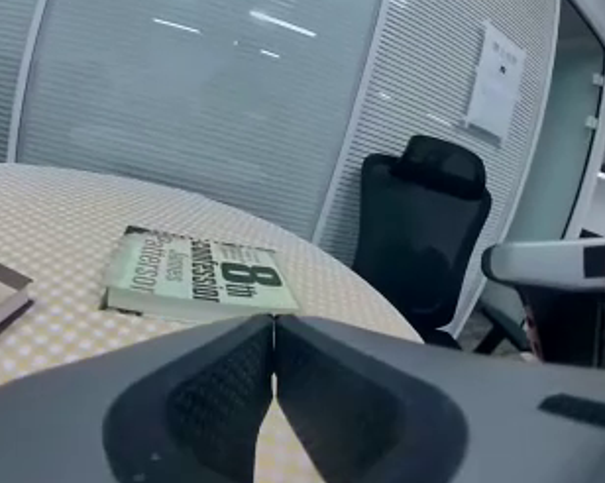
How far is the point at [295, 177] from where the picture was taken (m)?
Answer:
~0.997 m
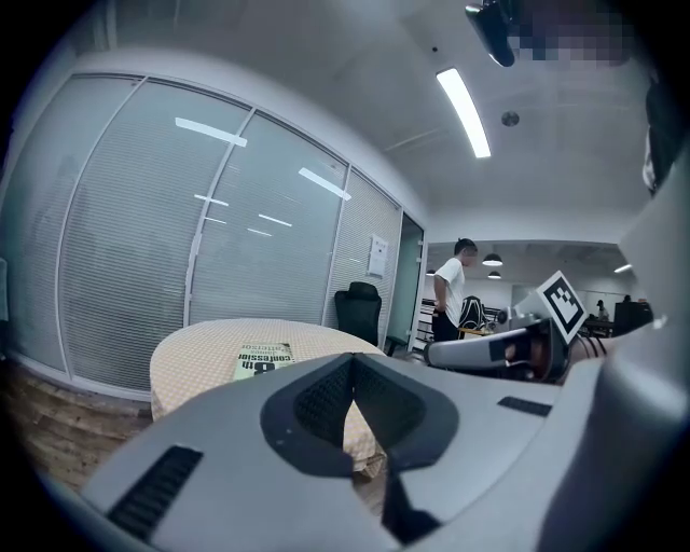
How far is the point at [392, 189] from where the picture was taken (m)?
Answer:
~2.138 m
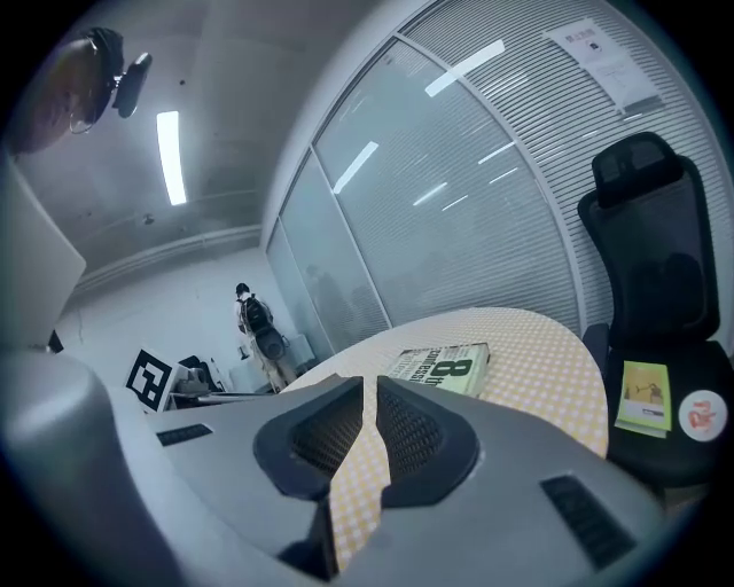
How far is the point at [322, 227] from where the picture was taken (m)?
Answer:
~1.437 m
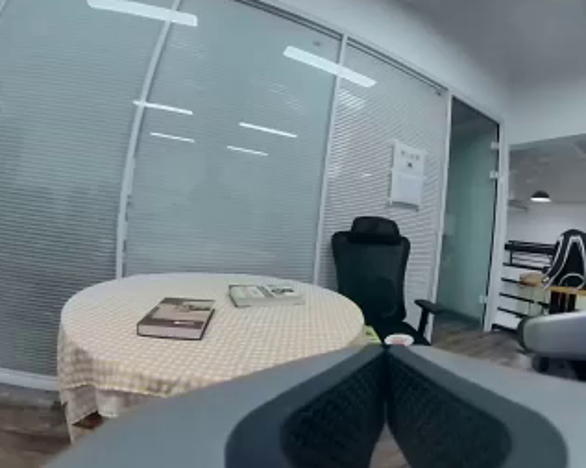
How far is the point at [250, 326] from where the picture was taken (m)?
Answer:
~0.813 m
